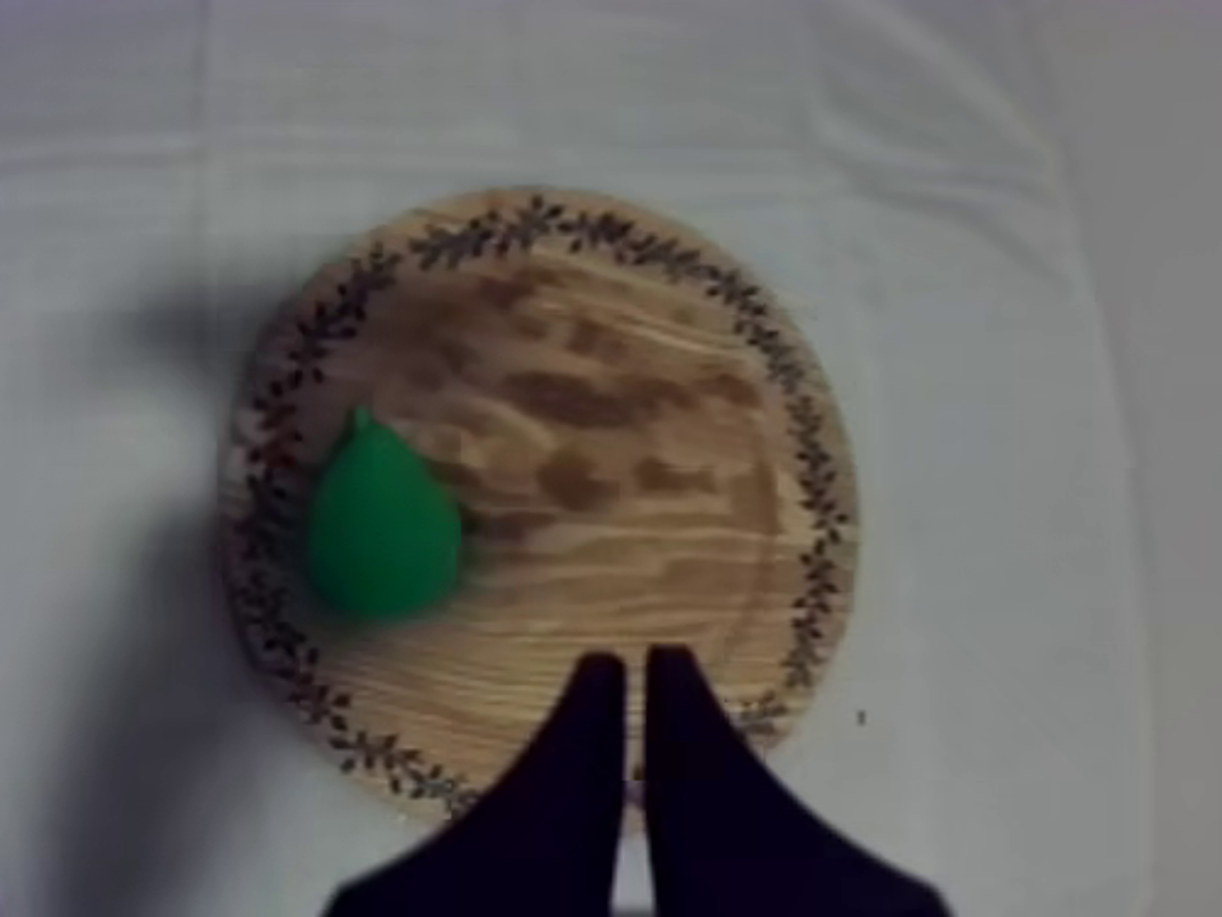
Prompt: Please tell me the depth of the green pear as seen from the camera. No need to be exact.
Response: Measured from the camera, the green pear is 34 cm away.

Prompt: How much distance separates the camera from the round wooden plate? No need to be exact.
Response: The camera sees the round wooden plate at a depth of 44 cm.

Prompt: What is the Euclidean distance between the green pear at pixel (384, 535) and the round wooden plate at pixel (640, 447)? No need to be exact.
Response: The distance of the green pear at pixel (384, 535) from the round wooden plate at pixel (640, 447) is about 14 cm.

